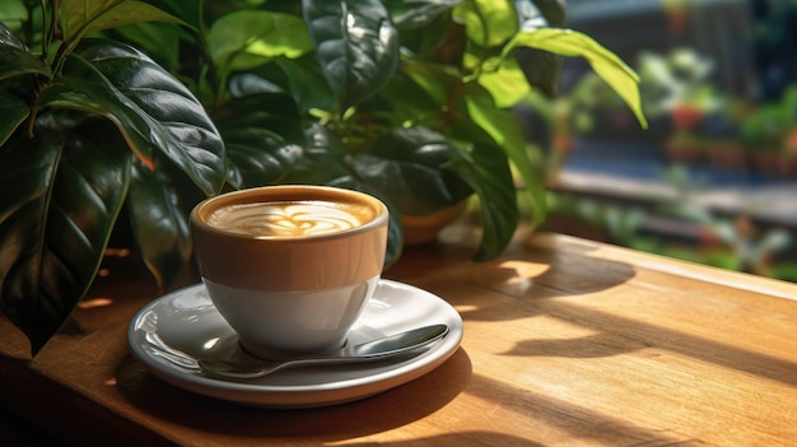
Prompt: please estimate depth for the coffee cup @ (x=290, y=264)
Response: 25.3 in

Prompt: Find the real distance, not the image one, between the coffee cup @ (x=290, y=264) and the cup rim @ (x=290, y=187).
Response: 3.2 in

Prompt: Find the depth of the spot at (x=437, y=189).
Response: 33.6 in

